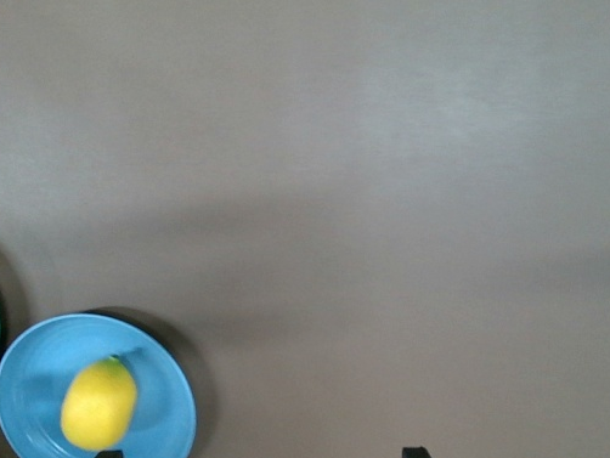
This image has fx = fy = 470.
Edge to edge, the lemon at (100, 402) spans 2.4 inches.
